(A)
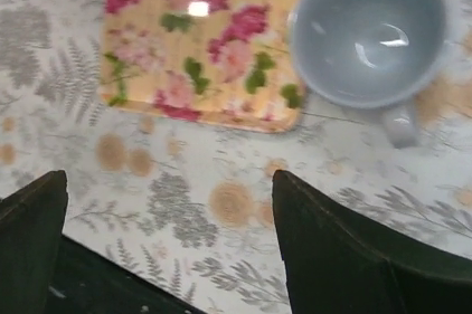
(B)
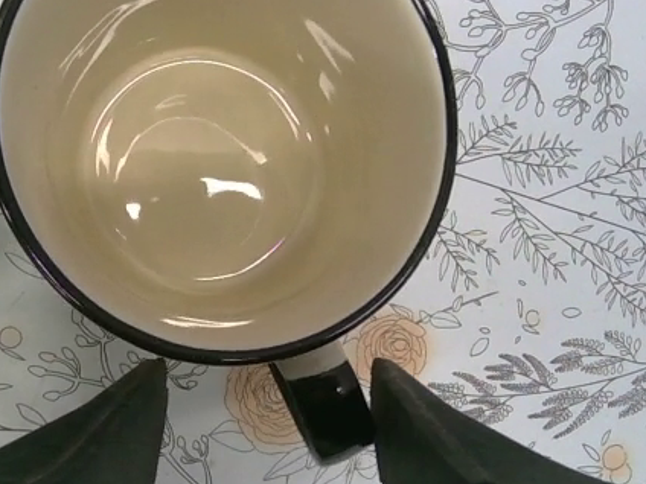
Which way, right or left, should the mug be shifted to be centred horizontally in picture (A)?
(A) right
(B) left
B
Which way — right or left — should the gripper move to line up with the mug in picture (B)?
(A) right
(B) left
B
